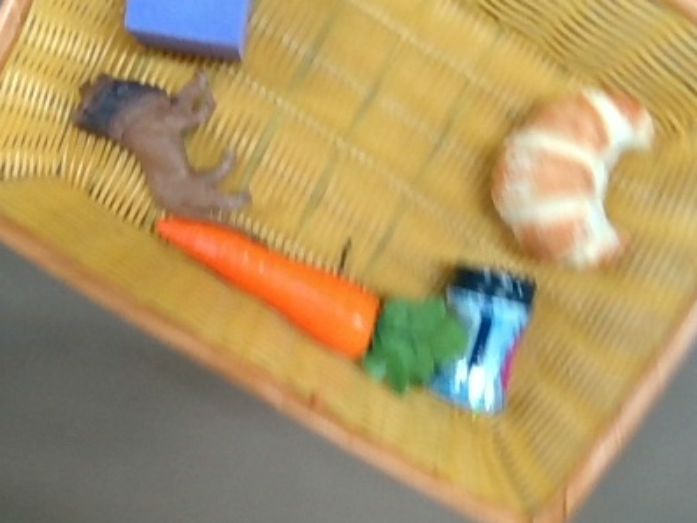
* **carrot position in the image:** (278, 288)
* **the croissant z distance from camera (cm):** 37.6
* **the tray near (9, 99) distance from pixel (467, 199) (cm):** 26.1
